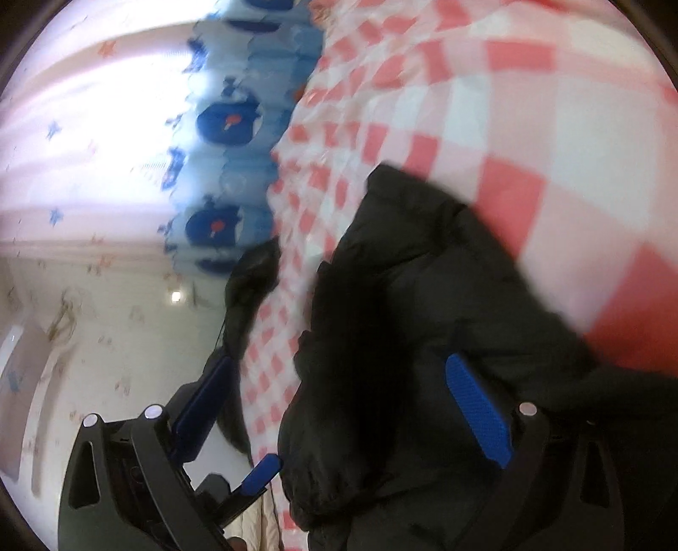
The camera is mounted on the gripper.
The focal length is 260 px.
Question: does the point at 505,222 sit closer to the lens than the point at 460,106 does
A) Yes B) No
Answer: A)

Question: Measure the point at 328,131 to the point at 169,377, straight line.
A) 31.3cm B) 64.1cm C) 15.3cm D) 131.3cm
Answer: D)

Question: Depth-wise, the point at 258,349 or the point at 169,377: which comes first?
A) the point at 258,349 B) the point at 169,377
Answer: A)

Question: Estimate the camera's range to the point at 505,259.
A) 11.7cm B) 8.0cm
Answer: A)

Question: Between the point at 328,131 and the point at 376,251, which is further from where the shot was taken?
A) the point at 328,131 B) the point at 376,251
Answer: A)

